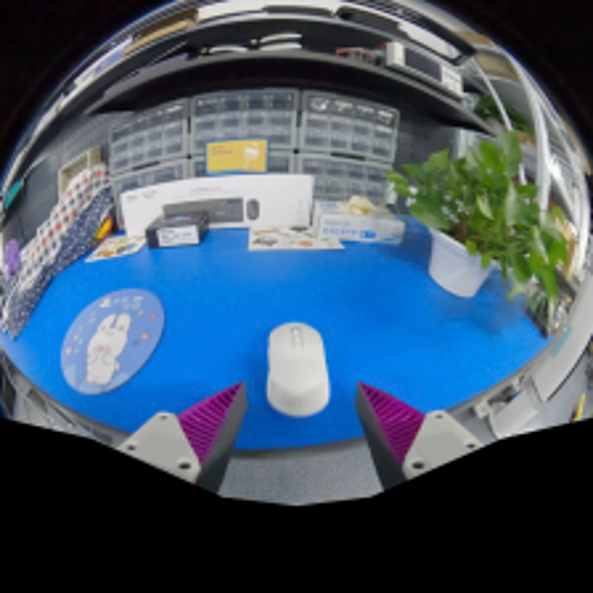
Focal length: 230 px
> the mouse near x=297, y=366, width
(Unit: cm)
5.7 centimetres.
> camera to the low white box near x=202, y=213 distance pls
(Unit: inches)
20.1 inches.
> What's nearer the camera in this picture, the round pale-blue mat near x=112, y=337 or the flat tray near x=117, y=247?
The round pale-blue mat.
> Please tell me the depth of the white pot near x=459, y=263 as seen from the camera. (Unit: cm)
34.3 centimetres.
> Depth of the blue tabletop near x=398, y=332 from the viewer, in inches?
12.0 inches.
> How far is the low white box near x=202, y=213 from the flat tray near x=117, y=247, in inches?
10.6 inches.
